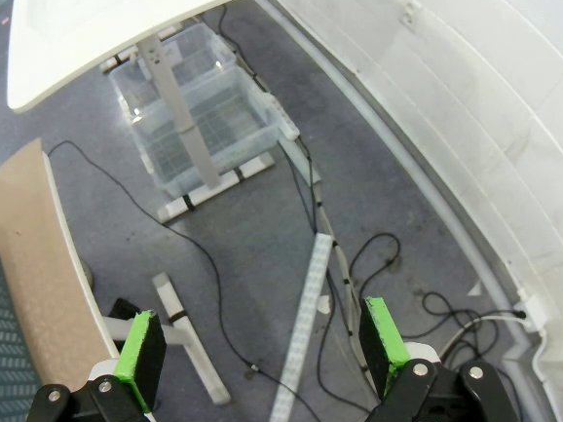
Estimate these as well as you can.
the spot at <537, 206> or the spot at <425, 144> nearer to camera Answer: The spot at <537, 206>.
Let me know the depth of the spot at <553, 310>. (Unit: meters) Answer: ~0.91 metres.
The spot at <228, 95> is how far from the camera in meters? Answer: ~1.51 metres.
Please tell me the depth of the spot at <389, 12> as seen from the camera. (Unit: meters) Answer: ~1.03 metres.
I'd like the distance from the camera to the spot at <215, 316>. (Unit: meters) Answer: ~1.20 metres.
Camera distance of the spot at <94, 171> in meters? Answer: ~1.45 metres.
